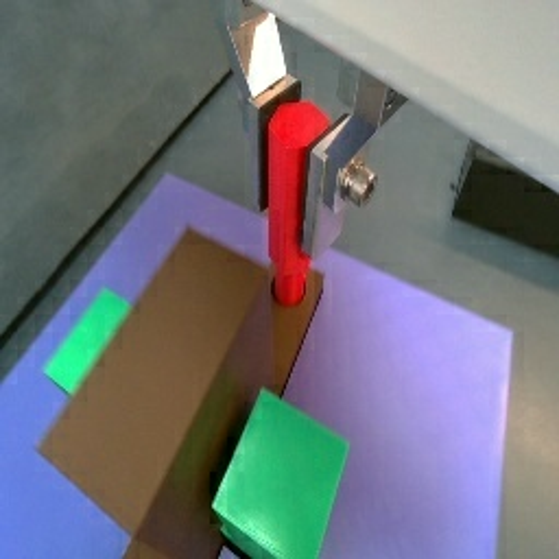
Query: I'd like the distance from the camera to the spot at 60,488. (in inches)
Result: That's 5.9 in.
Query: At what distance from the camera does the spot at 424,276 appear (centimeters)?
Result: Depth: 26.4 cm.
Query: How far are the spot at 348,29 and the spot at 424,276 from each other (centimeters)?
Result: Just about 22.3 cm.
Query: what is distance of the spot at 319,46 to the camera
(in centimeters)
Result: Its depth is about 44.1 cm.
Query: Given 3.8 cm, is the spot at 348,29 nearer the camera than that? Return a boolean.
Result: false
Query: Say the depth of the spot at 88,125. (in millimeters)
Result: Looks like 296 mm.
